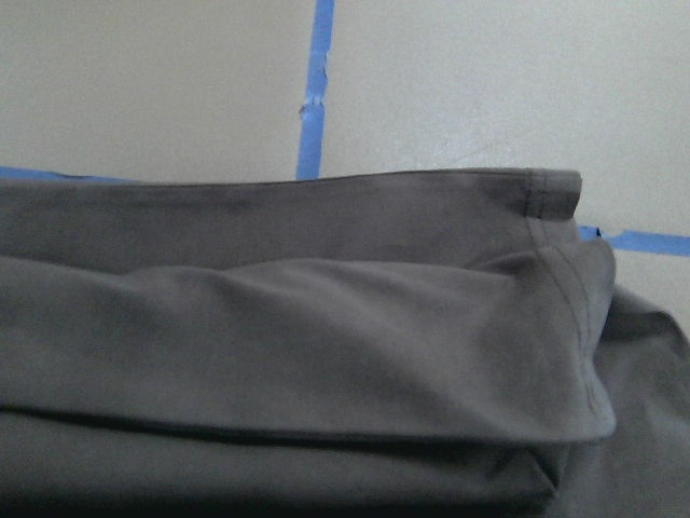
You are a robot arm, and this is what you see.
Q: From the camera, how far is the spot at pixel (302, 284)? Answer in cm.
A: 16.9
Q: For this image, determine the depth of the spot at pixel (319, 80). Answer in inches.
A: 9.6
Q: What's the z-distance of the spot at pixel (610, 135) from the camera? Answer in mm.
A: 245
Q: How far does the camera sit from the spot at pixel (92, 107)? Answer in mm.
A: 224
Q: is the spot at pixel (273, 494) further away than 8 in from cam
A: no
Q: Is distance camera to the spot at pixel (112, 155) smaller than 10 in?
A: yes
